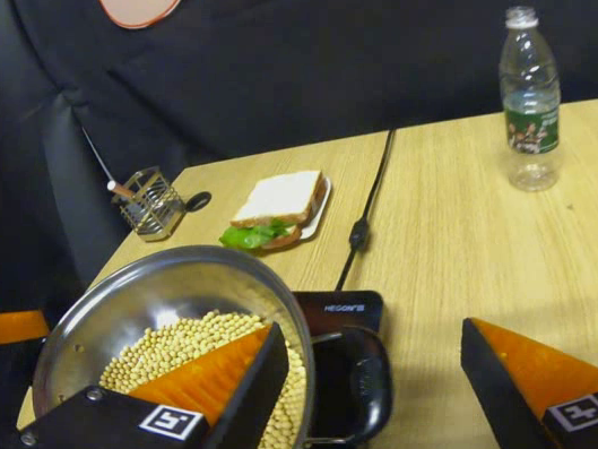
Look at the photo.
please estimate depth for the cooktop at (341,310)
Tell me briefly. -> From the lens, the cooktop at (341,310) is about 0.278 metres away.
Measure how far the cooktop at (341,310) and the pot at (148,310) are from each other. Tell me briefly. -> The 3D distance between the cooktop at (341,310) and the pot at (148,310) comes to 0.170 metres.
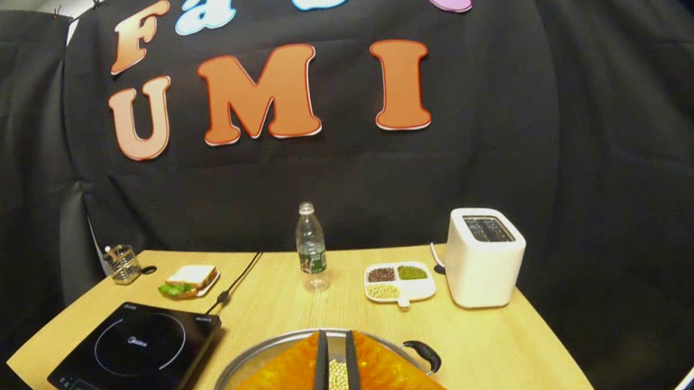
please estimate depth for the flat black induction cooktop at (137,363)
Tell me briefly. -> From the lens, the flat black induction cooktop at (137,363) is about 0.287 metres away.
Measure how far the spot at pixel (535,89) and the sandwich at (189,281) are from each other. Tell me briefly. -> The 3D distance between the spot at pixel (535,89) and the sandwich at (189,281) comes to 1.137 metres.
